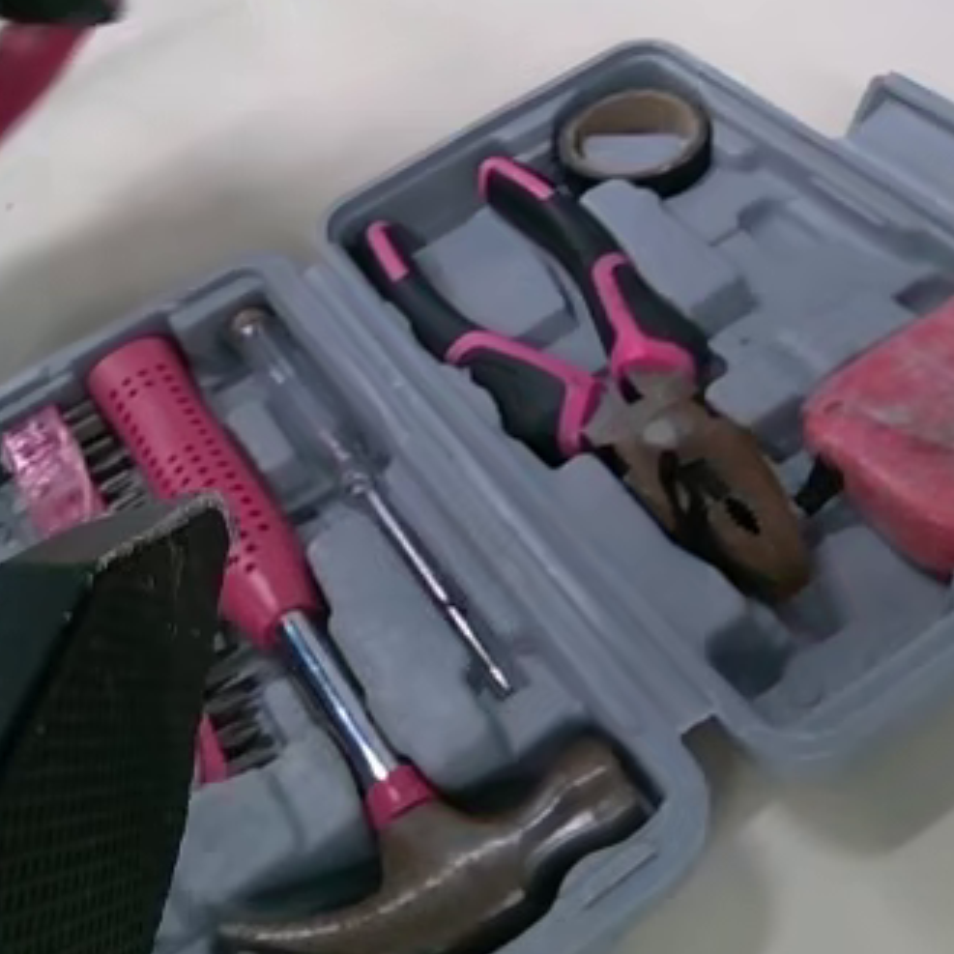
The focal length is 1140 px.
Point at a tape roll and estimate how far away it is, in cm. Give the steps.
Position in the image: (627, 123)
Endpoints: (560, 125), (710, 147)
Size in the image = sqrt((710 - 560)^2 + (147 - 125)^2) = 152 px
Physical size: about 4.3 cm
Distance = focal length * physical size / size in the image = 1140 * 4.3 / 152 = 32.2 cm
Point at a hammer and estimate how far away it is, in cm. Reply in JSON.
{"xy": [282, 639], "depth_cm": 23.2}
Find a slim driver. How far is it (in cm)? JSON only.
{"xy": [387, 523], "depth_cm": 24.4}
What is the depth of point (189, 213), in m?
0.36
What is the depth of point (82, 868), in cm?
6.8
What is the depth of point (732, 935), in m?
0.20
